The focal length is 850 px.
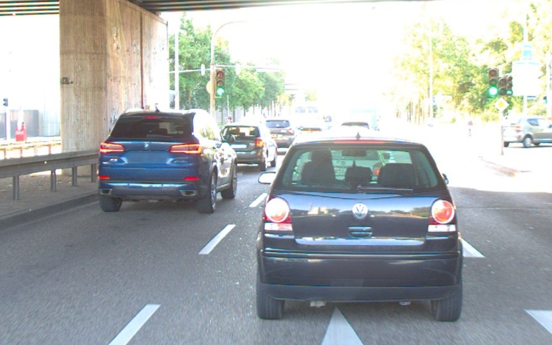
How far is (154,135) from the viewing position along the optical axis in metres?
13.9

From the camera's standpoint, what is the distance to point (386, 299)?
5.98 metres

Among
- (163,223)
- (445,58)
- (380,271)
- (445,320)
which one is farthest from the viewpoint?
(445,58)

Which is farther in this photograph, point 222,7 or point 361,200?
point 222,7

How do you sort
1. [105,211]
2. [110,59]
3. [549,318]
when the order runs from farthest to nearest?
[110,59] → [105,211] → [549,318]

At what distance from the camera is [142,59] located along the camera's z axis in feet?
87.2

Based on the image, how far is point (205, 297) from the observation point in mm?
7654

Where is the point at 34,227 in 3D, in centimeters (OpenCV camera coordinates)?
(-357, 76, 1286)

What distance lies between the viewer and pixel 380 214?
6105 mm

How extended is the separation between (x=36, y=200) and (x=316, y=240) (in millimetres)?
10431

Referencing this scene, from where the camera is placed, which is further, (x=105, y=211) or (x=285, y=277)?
(x=105, y=211)

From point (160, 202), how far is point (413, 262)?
355 inches

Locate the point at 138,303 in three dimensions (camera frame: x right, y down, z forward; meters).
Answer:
(-1.18, 1.07, 7.44)

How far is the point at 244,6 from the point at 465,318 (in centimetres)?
2383

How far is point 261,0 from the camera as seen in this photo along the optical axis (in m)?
27.8

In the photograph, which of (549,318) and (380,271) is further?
(549,318)

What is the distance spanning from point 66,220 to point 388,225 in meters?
8.66

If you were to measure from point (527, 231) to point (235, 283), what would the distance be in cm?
573

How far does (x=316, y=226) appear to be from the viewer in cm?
608

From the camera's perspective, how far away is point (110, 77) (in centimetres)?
2308

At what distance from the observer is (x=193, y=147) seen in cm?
1404

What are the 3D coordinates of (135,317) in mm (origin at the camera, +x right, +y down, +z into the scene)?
(-1123, 1097, 6950)

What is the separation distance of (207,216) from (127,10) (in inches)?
473
